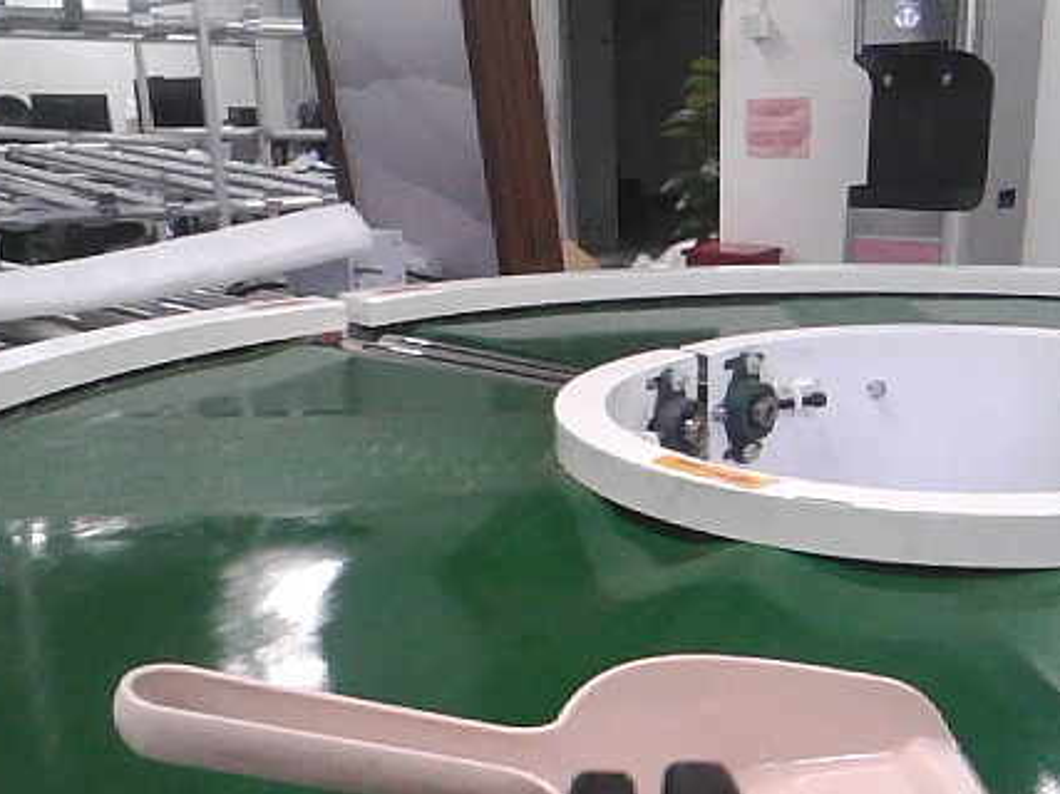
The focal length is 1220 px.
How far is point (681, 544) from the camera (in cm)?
73.6
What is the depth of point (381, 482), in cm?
86.4
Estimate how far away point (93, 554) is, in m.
0.721
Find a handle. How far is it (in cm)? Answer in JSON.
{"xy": [197, 718], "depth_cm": 33.6}
